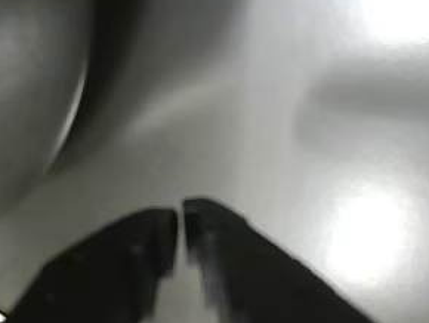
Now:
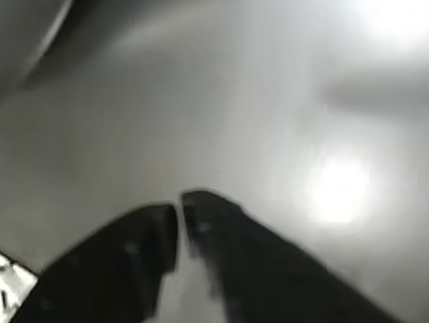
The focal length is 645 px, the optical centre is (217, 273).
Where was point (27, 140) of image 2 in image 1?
[54, 222]
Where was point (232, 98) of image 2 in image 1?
[244, 171]
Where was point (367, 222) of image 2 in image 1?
[381, 276]
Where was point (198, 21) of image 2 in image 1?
[205, 100]
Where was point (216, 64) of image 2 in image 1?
[226, 140]
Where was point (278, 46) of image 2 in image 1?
[281, 118]
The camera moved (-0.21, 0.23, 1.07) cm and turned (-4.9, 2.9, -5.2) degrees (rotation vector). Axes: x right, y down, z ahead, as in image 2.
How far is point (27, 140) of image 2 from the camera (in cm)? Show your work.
In image 1: (54, 222)
Lens distortion: too large to triangulate
Depth by eye: about 20.5 cm
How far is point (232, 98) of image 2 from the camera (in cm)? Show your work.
In image 1: (244, 171)
Lens distortion: too large to triangulate
Depth by eye: about 15.3 cm
